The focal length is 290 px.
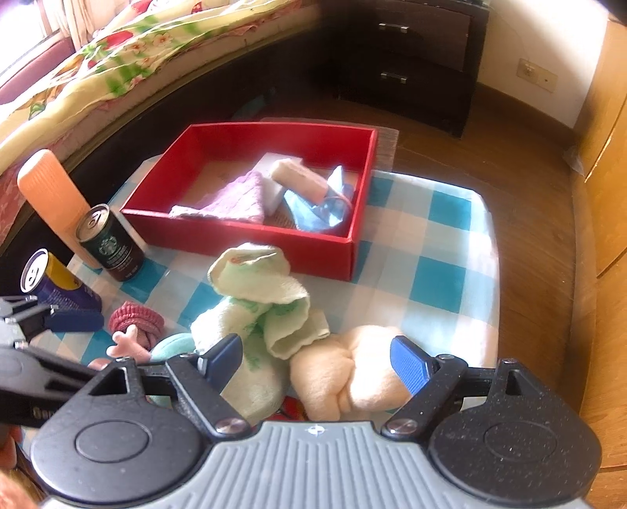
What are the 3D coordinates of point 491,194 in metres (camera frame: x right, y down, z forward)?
(0.506, -0.222, 0.710)

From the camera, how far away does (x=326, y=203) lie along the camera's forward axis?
297mm

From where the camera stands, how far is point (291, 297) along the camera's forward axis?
225 millimetres

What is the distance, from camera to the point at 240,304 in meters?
0.212

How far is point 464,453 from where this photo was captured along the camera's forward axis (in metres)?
0.044

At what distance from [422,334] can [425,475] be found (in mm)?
237

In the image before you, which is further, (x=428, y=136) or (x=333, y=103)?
(x=333, y=103)

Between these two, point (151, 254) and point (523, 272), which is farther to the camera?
point (523, 272)

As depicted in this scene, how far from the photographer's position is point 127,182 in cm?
43.1

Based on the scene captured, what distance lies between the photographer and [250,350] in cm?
21.3

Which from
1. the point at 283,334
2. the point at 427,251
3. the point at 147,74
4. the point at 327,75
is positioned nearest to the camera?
the point at 283,334

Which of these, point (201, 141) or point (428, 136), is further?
point (428, 136)

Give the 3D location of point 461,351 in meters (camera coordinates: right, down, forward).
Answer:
(0.139, 0.077, 0.249)

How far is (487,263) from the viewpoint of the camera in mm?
292

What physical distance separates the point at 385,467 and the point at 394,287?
25.6cm

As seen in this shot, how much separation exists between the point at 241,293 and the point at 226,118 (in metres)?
0.684

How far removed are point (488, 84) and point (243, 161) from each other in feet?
3.759

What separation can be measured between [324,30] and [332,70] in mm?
173

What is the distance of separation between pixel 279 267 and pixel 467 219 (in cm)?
24.4

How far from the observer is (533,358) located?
47.7 cm

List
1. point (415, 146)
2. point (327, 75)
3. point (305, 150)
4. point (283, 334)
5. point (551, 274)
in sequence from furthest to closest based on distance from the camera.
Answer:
point (327, 75)
point (415, 146)
point (551, 274)
point (305, 150)
point (283, 334)

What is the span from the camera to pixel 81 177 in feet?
1.405

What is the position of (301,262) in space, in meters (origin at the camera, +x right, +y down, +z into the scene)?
(-0.014, -0.010, 0.290)
